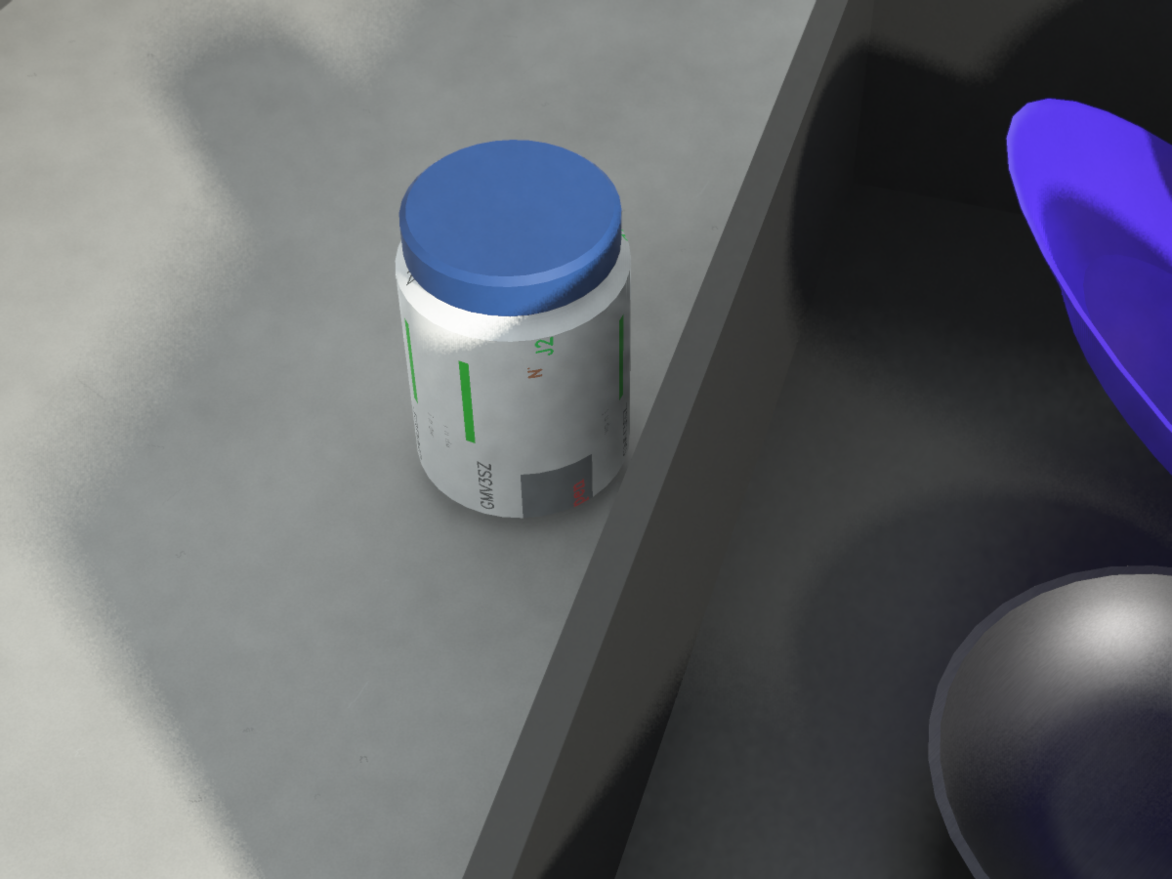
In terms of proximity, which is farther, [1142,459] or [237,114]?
[237,114]

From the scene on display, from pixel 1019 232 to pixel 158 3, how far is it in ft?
1.202

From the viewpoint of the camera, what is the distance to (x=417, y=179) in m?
0.514

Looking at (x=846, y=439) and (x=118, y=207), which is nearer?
(x=846, y=439)

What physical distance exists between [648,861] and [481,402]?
137mm

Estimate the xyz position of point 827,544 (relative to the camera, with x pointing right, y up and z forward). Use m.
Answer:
(0.074, -0.032, 0.549)

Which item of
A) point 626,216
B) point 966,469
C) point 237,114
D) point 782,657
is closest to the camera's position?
point 782,657

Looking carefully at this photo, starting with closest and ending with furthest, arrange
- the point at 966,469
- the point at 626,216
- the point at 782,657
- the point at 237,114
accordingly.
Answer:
the point at 782,657 → the point at 966,469 → the point at 626,216 → the point at 237,114

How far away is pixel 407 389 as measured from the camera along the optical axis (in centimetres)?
60.0

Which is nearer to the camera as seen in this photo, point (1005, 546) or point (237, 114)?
point (1005, 546)

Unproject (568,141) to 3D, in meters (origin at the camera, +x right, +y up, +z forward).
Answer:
(-0.007, 0.114, 0.687)

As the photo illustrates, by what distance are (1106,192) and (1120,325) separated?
0.058 meters

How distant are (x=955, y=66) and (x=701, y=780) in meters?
0.268

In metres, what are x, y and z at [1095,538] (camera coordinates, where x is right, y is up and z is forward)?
(0.155, -0.030, 0.549)

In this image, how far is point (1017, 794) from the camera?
0.483 metres

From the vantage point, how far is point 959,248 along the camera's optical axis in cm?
63.8

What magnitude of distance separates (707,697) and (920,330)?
168 millimetres

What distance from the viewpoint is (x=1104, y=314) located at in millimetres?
472

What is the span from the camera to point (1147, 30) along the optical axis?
58.2cm

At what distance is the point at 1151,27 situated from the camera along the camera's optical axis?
0.581 m

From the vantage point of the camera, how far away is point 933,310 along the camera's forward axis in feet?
2.026

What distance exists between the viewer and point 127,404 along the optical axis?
597 mm

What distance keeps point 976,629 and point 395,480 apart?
0.190 meters
